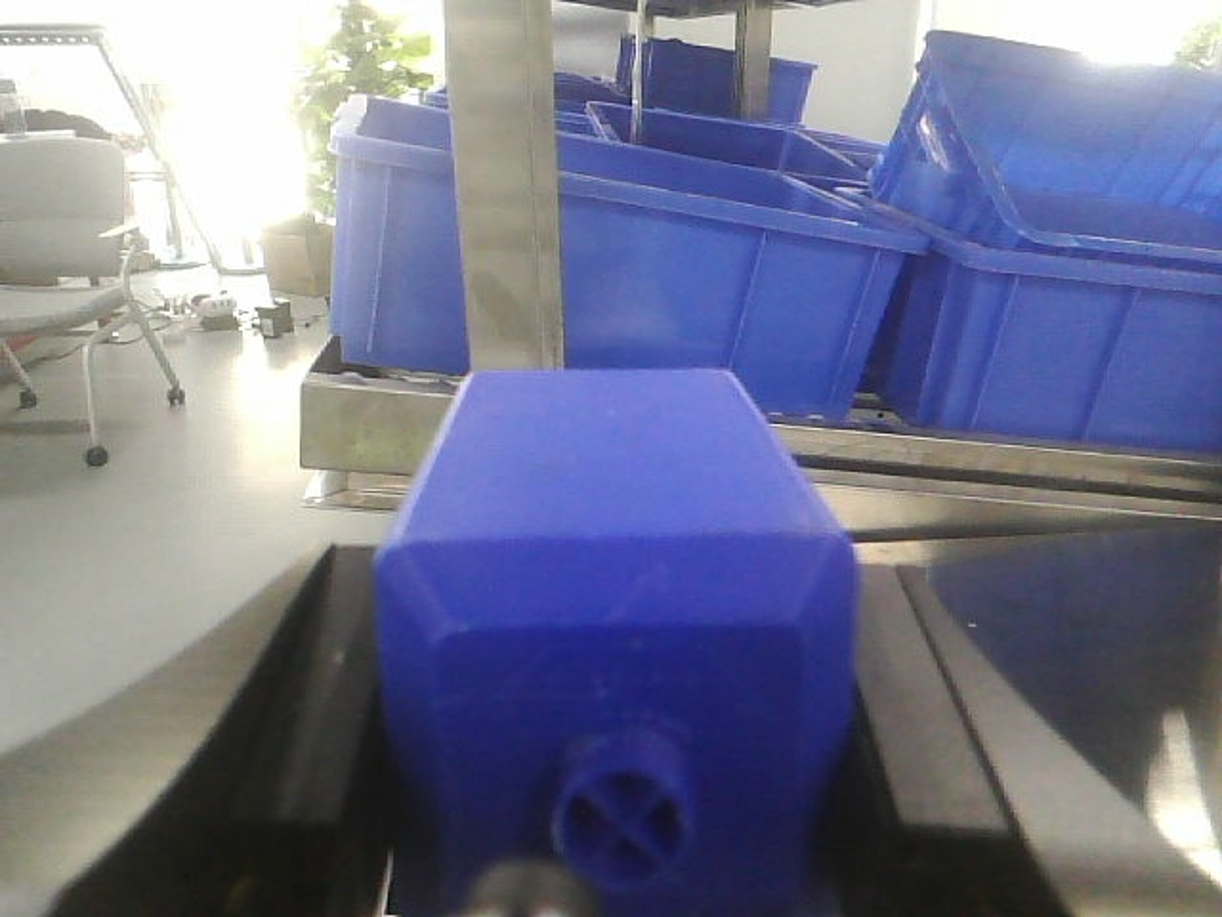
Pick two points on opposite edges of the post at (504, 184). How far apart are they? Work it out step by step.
True span: about 6.2 cm
Opposite edges: (455, 186), (558, 182)
Span in the image = sqrt((558 - 455)^2 + (186 - 182)^2) = 103 px
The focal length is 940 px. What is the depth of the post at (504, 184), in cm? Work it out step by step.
Depth = focal length * true span / span in the image = 940 * 6.2 / 103 = 56.6 cm
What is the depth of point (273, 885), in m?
0.075
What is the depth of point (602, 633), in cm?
7.7
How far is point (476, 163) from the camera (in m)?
0.567
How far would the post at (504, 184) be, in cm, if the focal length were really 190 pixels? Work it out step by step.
Depth = focal length * true span / span in the image = 190 * 6.2 / 103 = 11.4 cm
